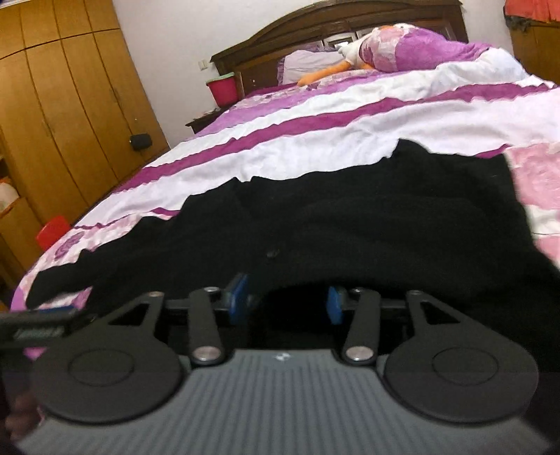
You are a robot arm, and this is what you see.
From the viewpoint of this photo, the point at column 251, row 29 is 174.3 cm away.
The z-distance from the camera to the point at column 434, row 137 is 29.6 cm.
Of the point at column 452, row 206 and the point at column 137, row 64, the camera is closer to the point at column 452, row 206.
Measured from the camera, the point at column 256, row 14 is 165.2 cm away.
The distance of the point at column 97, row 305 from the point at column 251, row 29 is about 224.2 cm.
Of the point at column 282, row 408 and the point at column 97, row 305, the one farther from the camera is the point at column 97, row 305.
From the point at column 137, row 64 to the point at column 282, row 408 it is 305.7 cm.
